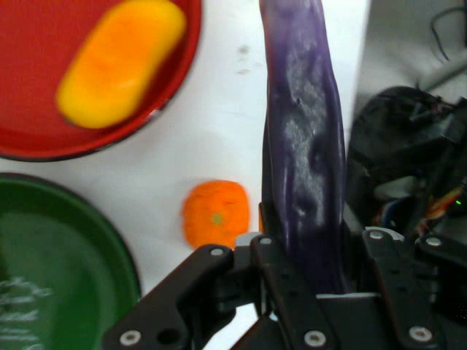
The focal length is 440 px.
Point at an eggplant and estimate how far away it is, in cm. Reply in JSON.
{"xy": [303, 153], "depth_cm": 17.6}
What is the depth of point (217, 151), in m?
0.382
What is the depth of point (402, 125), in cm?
80.0
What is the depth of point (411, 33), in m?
0.997
